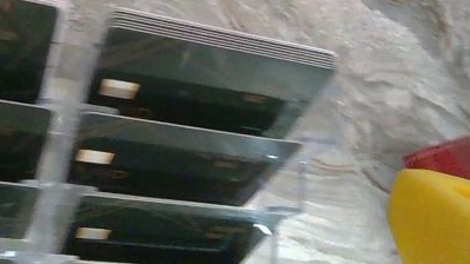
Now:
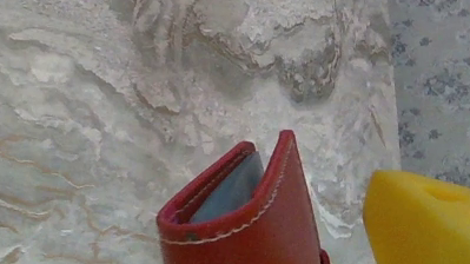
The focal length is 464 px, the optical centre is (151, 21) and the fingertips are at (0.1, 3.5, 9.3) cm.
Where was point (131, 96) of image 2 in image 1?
[459, 114]
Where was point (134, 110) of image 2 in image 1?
[465, 125]
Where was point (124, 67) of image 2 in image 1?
[446, 92]
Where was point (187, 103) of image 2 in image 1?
out of view
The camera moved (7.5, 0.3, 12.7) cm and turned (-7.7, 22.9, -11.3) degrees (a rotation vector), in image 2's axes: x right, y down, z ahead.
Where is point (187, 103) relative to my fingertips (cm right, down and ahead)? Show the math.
In image 1: out of view, so can't triangulate
Depth ≈ 30.0 cm
Right of the camera = (x - centre x) × depth / focal length = (187 - 151) × 30.0 / 464 = 2.3 cm
Down from the camera = (y - centre y) × depth / focal length = (103 - 21) × 30.0 / 464 = 5.3 cm
Offset = (right, down, depth) - fingertips = (2.3, 5.3, 30.0) - (0.1, 3.5, 9.3) = (2.2, 1.8, 20.7) cm
Is that point where the fingertips would close? no
